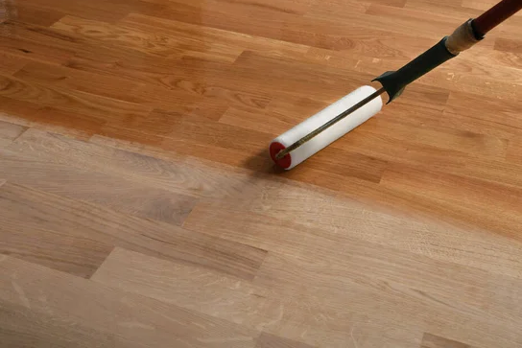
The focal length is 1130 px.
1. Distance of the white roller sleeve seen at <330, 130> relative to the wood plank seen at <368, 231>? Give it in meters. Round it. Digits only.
0.2
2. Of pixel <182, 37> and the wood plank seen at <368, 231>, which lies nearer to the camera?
wood plank seen at <368, 231>
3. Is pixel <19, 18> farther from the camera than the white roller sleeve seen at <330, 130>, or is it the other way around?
pixel <19, 18>
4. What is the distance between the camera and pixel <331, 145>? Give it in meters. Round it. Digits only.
1.9
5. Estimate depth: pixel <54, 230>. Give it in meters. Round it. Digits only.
1.7
